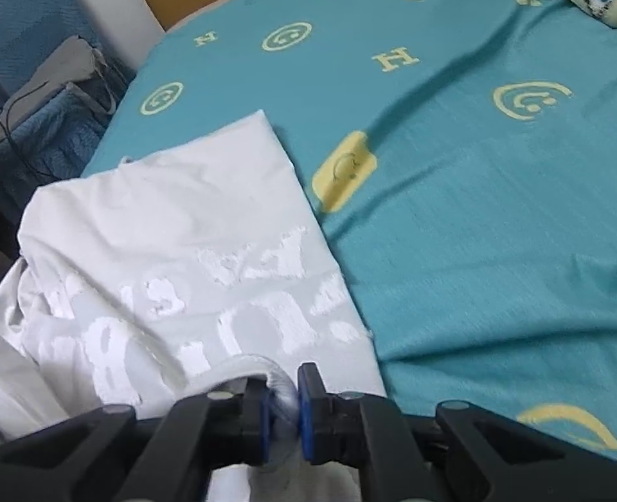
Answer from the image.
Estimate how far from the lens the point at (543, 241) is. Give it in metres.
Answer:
0.284 metres
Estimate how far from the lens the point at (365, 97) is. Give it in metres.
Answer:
0.448 metres
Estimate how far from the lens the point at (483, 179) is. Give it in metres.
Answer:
0.337 metres
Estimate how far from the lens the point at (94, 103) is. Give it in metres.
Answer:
1.000 metres
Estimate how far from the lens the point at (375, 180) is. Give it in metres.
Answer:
0.356 metres
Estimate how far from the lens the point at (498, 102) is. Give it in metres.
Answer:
0.399 metres
